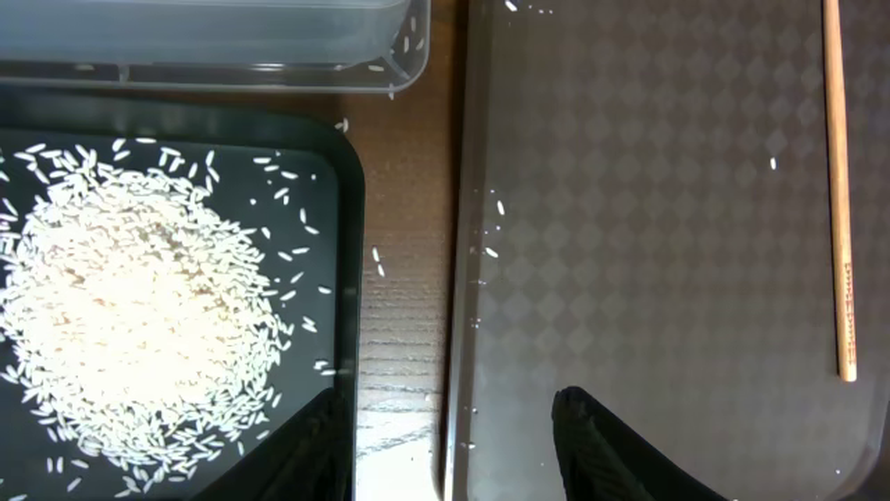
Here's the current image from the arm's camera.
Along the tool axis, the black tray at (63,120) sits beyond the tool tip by 106 mm.
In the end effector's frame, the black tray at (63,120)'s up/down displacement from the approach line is 42 mm up.
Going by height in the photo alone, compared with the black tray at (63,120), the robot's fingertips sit lower.
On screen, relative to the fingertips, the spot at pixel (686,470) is lower.
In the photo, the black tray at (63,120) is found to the left of the gripper.
